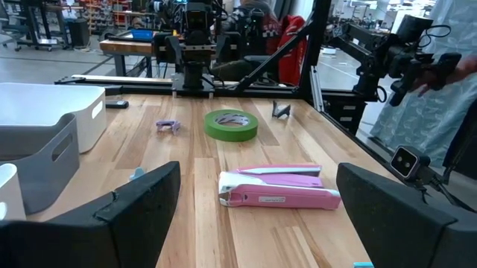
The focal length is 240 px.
Input: Compared with the stapler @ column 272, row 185, does the green tape roll have more room between it and the photo's bottom edge?
Output: Yes
Input: Would a camera move just long enough to touch the green tape roll be too short to touch the stapler?
Output: No
Input: To crop the stapler out of the photo while keeping the green tape roll, which edge should you trim from: top or bottom?
Output: Bottom
Input: To make the green tape roll as far from the camera as the stapler, which way would the green tape roll need to move, toward the camera or away from the camera?
Output: Toward the camera
